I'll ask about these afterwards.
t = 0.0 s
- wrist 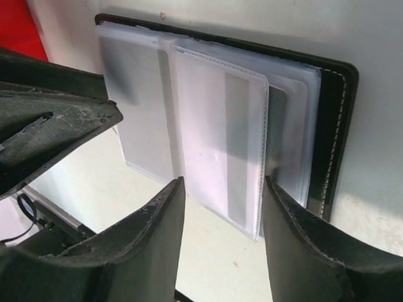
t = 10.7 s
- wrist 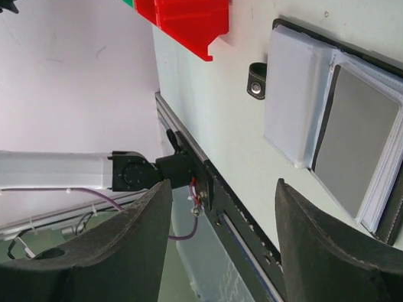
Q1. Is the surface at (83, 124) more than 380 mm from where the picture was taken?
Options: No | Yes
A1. Yes

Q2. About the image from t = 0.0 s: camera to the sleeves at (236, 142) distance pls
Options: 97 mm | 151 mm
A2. 151 mm

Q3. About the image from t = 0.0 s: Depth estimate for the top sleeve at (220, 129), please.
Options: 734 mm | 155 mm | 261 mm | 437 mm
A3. 155 mm

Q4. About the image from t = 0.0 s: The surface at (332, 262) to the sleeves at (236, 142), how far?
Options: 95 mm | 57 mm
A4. 95 mm

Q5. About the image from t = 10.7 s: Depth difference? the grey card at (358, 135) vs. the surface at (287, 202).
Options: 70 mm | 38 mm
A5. 70 mm

